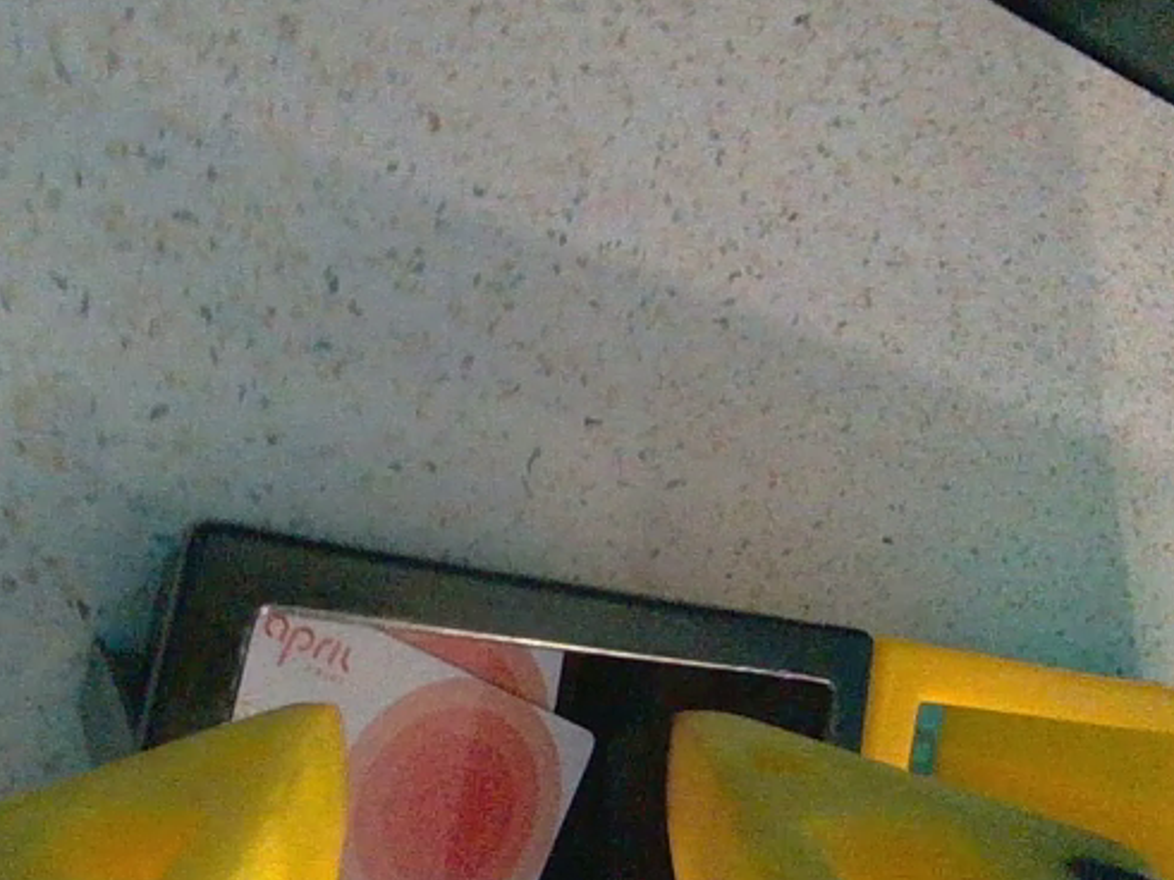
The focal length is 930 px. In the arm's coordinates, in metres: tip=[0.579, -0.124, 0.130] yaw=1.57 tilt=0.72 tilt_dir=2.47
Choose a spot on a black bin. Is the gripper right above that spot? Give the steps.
Black bin: pixel (517, 606)
Going straight down, the gripper lands at: (263, 627)
Offset right in the picture ≈ 0.024 m
Offset up in the picture ≈ 0.009 m
Picture right, in the arm's axes = (cos(yaw), sin(yaw)) = (cos(1.57), sin(1.57)) = (0.001, 1.000)
Picture up, in the arm's axes = (-sin(yaw), cos(yaw)) = (-1.000, 0.001)
Move = offset right · picture right + offset up · picture up = 0.024 · (0.001, 1.000) + 0.009 · (-1.000, 0.001) = (-0.009, 0.024) m
New position = tip + move = (0.579, -0.124) + (-0.009, 0.024) = (0.570, -0.100) m
Distance to move = √((-0.009)² + 0.024²) = 0.026 m
Lined up (within 0.02 m)? 0.026 ≥ 0.02, so no
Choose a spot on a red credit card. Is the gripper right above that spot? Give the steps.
Red credit card: pixel (448, 804)
Going straight down, the gripper lands at: (263, 627)
Offset right in the picture ≈ 0.040 m
Offset up in the picture ≈ -0.039 m
Picture right, in the arm's axes = (cos(yaw), sin(yaw)) = (cos(1.57), sin(1.57)) = (0.001, 1.000)
Picture up, in the arm's axes = (-sin(yaw), cos(yaw)) = (-1.000, 0.001)
Move = offset right · picture right + offset up · picture up = 0.040 · (0.001, 1.000) + (-0.039) · (-1.000, 0.001) = (0.039, 0.040) m
New position = tip + move = (0.579, -0.124) + (0.039, 0.040) = (0.618, -0.084) m
Distance to move = √(0.039² + 0.040²) = 0.056 m
Lined up (within 0.02 m)? 0.056 ≥ 0.02, so no
